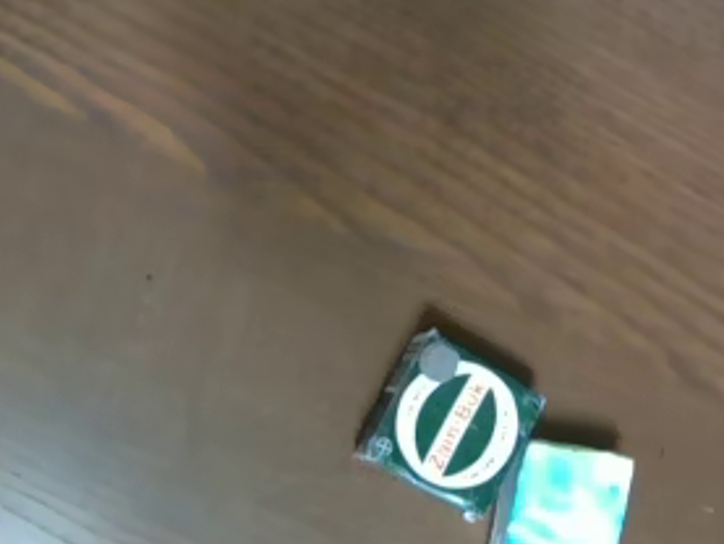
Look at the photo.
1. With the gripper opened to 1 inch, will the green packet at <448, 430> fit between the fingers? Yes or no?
no
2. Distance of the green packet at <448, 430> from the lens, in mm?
I'd say 377 millimeters.
